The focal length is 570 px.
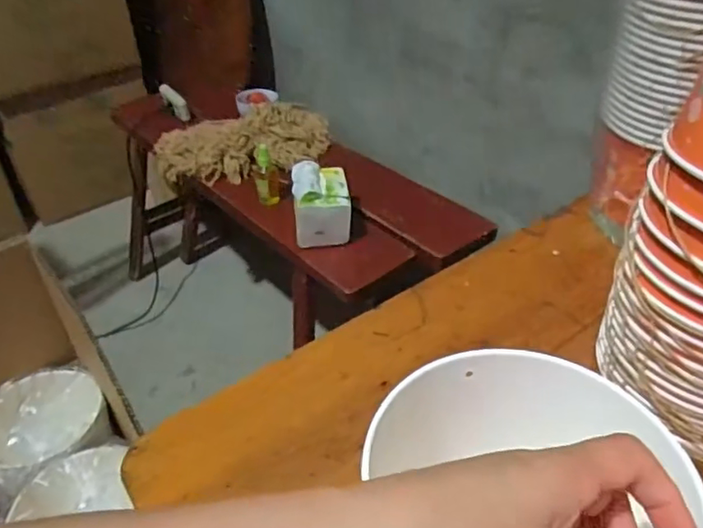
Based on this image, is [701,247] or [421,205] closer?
[701,247]

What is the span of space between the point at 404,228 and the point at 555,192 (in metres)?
0.293

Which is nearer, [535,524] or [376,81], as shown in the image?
[535,524]

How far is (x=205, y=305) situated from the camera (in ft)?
5.288

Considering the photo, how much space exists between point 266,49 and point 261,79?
103 mm

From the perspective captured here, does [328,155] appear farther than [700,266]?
Yes

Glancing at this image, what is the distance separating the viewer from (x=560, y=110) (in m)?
1.024

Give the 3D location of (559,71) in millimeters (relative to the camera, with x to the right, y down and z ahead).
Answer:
(366, -339, 1002)

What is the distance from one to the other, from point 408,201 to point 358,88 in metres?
0.486

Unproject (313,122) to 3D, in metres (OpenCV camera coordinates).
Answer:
(-0.086, -0.322, 1.293)

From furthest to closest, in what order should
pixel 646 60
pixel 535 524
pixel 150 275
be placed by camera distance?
pixel 150 275
pixel 646 60
pixel 535 524

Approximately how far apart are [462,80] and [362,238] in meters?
0.431

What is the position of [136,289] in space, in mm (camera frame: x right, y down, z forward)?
(-581, 68, 1551)

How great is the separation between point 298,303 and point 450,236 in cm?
30.0

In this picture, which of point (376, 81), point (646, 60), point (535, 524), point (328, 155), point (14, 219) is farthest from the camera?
point (14, 219)

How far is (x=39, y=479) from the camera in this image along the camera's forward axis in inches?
28.16

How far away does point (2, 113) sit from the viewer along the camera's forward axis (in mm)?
1687

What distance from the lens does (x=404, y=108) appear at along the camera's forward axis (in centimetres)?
134.4

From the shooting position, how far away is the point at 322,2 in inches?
56.80

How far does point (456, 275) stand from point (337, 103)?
3.315 feet

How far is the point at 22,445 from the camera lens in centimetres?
73.1

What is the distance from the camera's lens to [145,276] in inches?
62.06

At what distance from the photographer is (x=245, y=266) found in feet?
5.645
